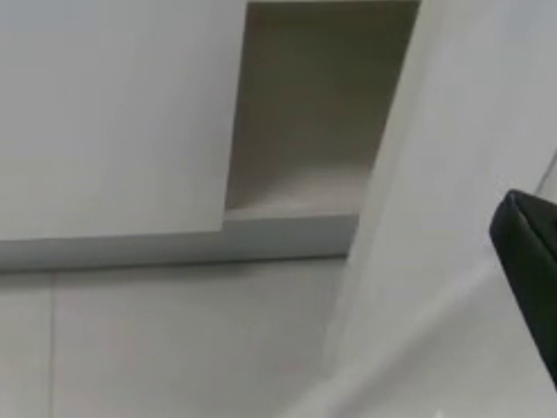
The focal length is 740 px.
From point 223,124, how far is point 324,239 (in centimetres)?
26.1

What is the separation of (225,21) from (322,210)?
0.866 feet

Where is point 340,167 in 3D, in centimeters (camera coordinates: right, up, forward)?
(7.1, 4.8, 91.9)

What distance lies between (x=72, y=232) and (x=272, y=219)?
248mm

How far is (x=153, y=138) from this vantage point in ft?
2.550

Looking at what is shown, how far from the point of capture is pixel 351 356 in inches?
35.05

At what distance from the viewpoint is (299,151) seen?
92.9 cm

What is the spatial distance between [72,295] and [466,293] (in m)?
0.507

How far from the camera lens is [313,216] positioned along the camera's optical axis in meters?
0.936

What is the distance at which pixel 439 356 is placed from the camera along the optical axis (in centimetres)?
91.7

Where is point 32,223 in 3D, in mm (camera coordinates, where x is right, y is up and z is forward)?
(-285, -17, 821)

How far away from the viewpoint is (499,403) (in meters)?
0.881

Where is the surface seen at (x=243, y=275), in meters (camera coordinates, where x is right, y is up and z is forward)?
(-0.048, -0.089, 0.961)

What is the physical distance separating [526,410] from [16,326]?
0.611 meters

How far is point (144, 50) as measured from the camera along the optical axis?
0.712m

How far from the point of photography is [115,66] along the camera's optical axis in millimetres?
716

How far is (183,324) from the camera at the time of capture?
89.4 cm

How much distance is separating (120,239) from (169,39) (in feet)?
0.988
